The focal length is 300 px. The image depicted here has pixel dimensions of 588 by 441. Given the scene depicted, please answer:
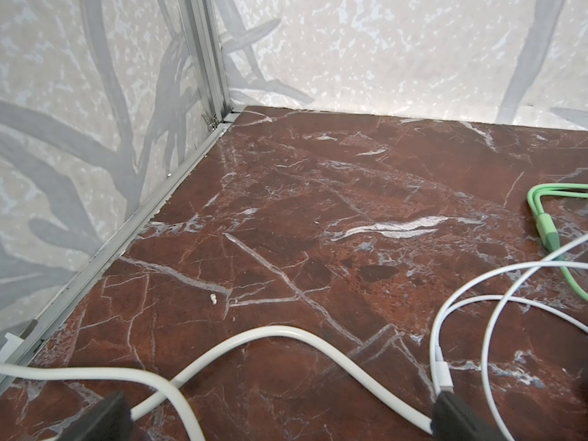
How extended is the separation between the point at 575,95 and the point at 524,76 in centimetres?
5.9

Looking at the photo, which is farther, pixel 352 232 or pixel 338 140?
pixel 338 140

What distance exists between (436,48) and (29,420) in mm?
483

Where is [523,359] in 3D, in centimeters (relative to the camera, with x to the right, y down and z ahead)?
(13.3, 7.6, 18.0)

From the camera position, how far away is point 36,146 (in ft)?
0.844

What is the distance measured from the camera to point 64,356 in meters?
0.192

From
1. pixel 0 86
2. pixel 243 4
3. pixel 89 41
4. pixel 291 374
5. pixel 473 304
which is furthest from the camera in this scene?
pixel 243 4

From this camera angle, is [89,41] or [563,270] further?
[89,41]

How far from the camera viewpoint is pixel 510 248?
0.237m

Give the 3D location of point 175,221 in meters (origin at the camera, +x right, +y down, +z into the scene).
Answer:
(-0.111, 0.001, 0.279)

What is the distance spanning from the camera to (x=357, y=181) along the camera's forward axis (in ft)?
1.002

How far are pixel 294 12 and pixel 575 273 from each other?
0.380m

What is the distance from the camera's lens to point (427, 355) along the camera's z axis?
18.3 centimetres

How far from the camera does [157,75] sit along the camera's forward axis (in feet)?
1.238

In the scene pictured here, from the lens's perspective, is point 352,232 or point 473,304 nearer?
point 473,304

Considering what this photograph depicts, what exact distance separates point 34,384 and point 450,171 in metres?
0.370

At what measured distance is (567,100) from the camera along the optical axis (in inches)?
14.48

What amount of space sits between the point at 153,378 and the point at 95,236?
21.7cm

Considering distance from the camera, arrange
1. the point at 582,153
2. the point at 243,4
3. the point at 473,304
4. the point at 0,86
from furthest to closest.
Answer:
the point at 243,4, the point at 582,153, the point at 0,86, the point at 473,304

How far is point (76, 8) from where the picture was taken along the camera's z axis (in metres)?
0.276

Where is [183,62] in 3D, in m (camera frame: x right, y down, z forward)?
(-0.151, -0.200, 0.418)

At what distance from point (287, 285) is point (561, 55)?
37.8 centimetres

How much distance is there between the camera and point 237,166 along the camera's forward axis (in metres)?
0.336
